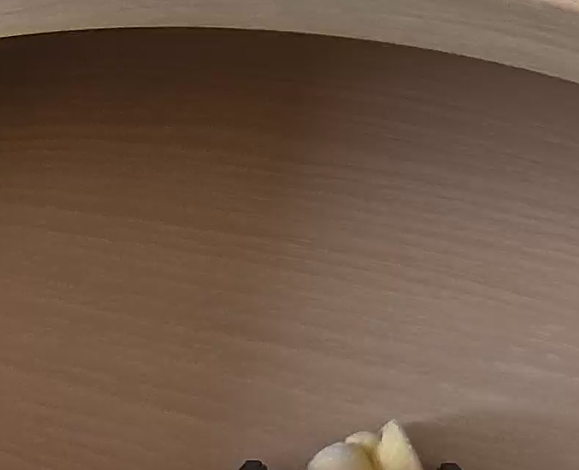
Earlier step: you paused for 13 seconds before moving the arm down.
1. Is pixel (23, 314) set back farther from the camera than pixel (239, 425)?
yes
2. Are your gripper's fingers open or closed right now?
They look open
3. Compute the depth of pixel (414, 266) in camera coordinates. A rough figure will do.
about 7in
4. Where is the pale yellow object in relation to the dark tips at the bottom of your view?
The pale yellow object is between the two dark tips.
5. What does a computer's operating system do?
It manages the computer's hardware and lets other programs run on it.
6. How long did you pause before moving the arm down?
13 seconds
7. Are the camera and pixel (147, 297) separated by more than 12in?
no
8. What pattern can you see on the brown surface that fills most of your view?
It has a wood-grain pattern of fine, streaky lines.
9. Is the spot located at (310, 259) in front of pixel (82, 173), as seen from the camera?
yes
